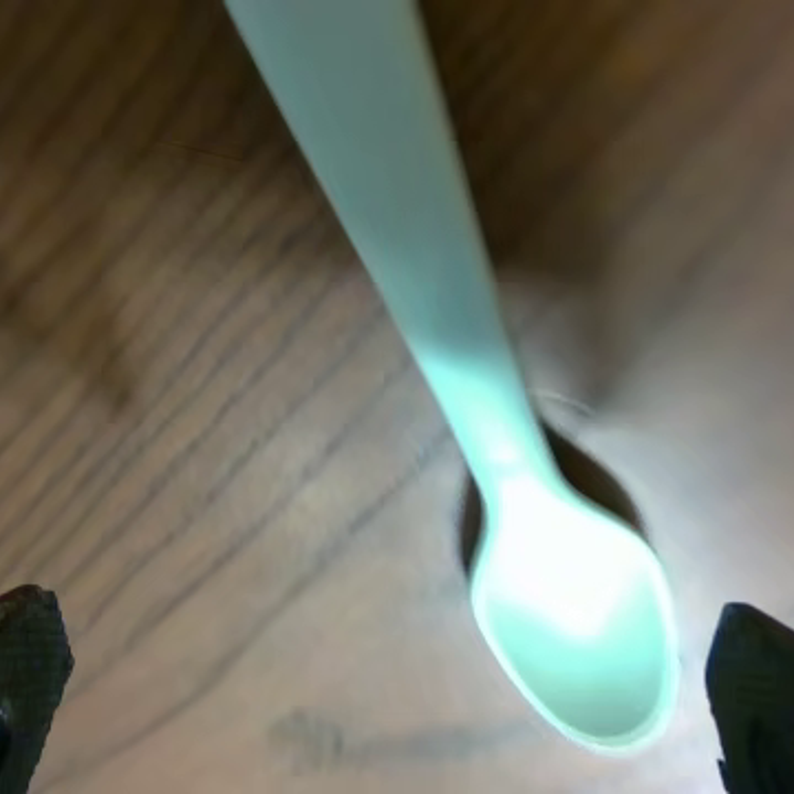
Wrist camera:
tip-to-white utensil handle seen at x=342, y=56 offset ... Left 0.5 centimetres, up 7.3 centimetres, forward 3.2 centimetres.
